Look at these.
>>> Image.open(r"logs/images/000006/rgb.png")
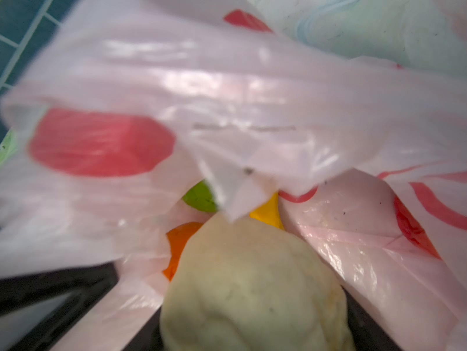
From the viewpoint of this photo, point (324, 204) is 186 mm away.
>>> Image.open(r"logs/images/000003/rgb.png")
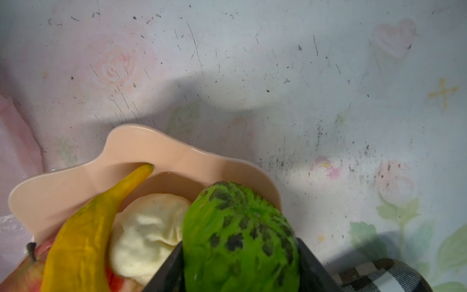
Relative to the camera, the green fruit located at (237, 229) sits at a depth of 72 mm.
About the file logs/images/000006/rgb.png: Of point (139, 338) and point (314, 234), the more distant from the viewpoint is point (314, 234).
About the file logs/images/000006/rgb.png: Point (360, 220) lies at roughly 174 mm from the camera.
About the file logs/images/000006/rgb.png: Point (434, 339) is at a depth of 144 mm.
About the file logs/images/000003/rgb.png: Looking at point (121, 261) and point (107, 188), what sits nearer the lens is point (121, 261).
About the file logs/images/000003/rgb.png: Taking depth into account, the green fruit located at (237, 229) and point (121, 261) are 90 mm apart.
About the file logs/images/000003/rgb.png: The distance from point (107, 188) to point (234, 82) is 155 mm.
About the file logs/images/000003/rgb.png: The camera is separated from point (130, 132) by 117 mm.
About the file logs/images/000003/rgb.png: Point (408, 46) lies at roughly 160 mm from the camera.
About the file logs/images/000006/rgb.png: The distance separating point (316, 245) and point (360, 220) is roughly 48 mm.
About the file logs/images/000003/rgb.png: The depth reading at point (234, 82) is 177 mm.
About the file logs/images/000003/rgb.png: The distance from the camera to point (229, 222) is 74 mm.
